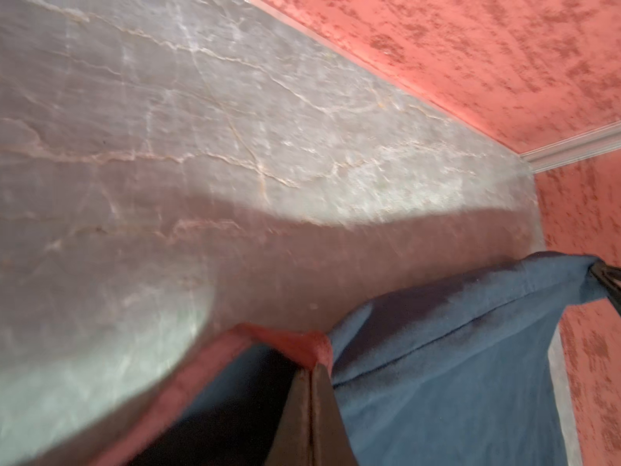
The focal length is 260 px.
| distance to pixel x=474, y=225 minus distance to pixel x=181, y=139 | 186 millimeters |
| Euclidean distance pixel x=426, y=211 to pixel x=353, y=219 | 110 millimeters |
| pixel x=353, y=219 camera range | 223 millimeters |
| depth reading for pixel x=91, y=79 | 135 millimeters |
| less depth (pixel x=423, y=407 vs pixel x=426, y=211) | pixel x=423, y=407 |
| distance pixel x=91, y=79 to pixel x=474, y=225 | 393 millimeters |
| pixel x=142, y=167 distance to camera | 142 millimeters |
